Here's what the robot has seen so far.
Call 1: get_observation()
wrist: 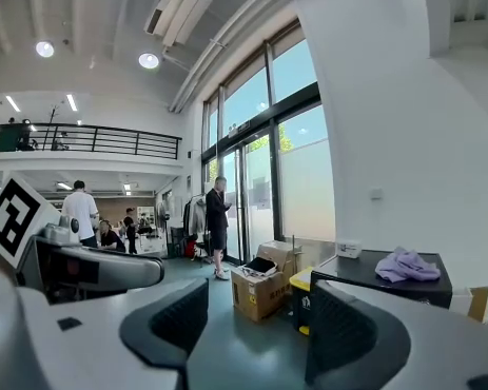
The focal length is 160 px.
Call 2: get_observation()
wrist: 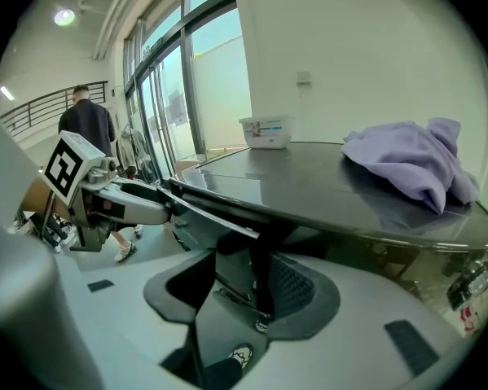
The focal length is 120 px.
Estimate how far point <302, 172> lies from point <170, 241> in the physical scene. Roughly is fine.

approx. 1.3 meters

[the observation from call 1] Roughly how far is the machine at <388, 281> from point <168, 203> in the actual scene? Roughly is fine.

approx. 5.2 meters

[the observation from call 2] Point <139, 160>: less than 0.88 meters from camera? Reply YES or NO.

NO

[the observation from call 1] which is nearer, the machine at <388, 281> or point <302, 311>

the machine at <388, 281>

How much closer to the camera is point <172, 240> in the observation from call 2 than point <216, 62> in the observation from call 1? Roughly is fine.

2.2 meters

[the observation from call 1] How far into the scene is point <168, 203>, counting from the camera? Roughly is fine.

approx. 4.7 meters

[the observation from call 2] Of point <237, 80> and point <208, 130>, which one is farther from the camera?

point <208, 130>

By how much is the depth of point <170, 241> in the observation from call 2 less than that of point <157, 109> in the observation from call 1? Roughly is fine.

3.3 meters

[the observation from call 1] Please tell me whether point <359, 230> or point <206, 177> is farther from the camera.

point <206, 177>

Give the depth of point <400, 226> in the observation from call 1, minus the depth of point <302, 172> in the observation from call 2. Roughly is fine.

0.7 meters

